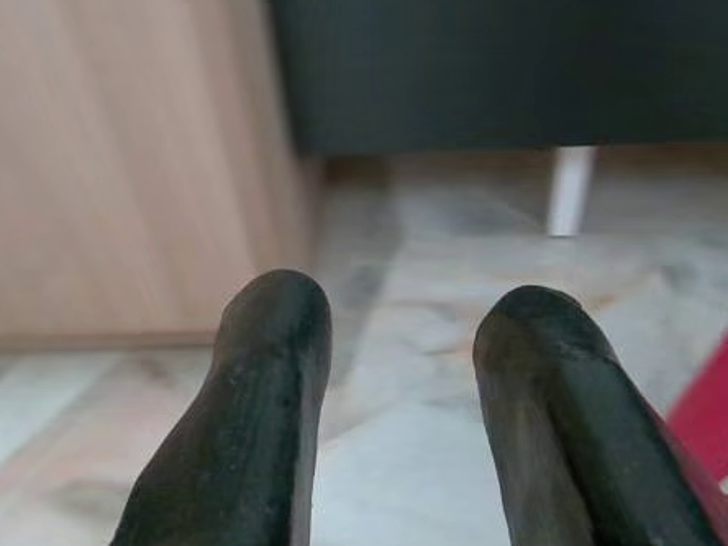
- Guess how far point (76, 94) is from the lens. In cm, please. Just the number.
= 56.7
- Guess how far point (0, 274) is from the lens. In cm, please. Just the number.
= 73.1
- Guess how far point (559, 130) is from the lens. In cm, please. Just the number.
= 79.1
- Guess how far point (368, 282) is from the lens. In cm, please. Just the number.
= 94.7
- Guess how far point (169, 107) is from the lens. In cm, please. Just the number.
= 57.2
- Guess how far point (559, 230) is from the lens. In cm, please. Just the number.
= 97.2
